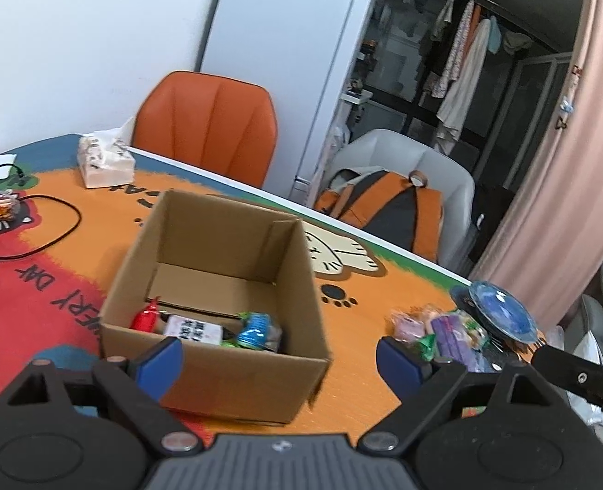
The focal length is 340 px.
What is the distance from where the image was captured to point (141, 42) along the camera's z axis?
79.3cm

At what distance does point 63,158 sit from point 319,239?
523 millimetres

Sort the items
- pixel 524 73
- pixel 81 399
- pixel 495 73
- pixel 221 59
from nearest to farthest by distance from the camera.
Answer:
pixel 81 399 < pixel 221 59 < pixel 524 73 < pixel 495 73

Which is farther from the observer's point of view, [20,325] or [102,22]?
[102,22]

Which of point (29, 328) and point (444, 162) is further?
point (444, 162)

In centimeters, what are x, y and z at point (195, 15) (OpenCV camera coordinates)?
(-35.2, -80.6, 96.1)

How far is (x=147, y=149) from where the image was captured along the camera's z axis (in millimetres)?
988

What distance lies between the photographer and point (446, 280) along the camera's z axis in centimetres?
59.5

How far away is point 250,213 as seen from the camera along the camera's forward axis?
364 mm

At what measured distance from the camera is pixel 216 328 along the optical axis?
0.28 meters

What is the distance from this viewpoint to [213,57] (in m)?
1.08

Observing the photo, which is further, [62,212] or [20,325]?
[62,212]

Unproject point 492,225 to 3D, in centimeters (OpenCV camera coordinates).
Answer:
(103.0, -11.3, 164.9)

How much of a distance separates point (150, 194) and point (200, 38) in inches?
34.29

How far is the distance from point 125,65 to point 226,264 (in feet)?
2.56

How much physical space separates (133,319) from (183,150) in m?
0.93

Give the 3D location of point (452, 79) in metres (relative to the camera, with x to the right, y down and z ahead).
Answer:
(1.097, -1.194, 2.111)

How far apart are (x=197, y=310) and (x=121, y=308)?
12.0cm

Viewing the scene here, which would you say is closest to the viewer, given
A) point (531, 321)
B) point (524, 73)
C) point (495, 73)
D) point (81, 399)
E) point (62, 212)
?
point (81, 399)

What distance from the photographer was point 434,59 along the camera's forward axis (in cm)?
226.4

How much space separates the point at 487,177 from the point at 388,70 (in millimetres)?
1348

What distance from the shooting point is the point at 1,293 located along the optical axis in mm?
254

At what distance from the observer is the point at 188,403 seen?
0.22m
